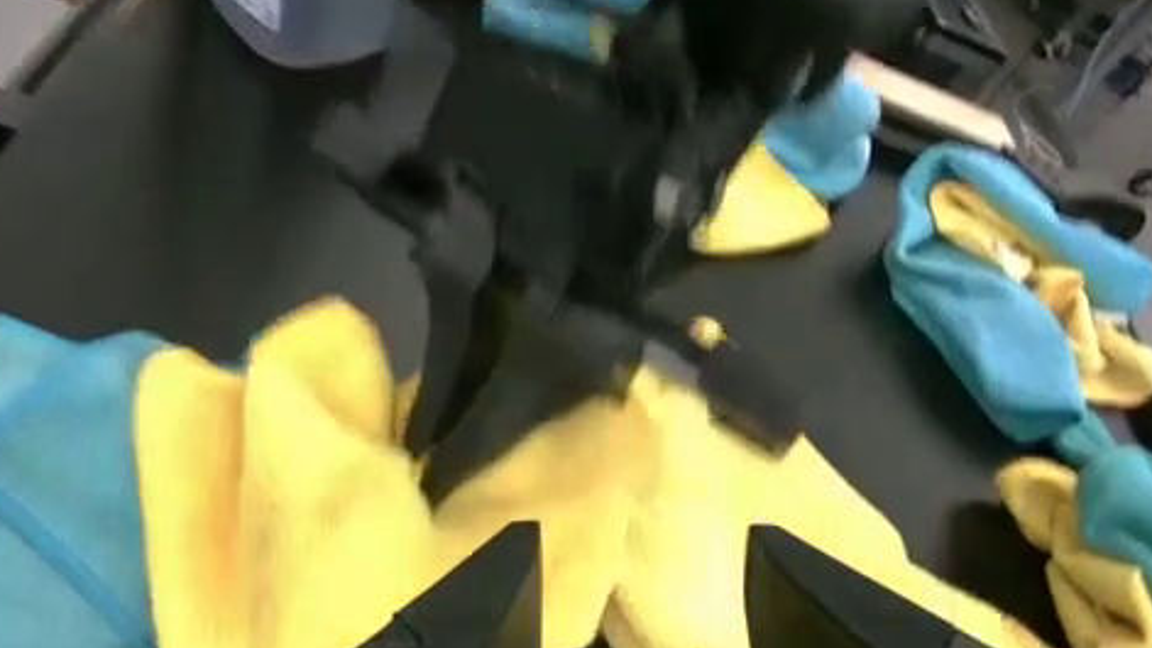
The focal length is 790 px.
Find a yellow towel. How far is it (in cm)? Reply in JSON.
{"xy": [1116, 360], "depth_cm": 56.1}
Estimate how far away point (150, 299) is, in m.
0.33
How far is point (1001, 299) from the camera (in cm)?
50.1
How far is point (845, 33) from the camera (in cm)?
19.5
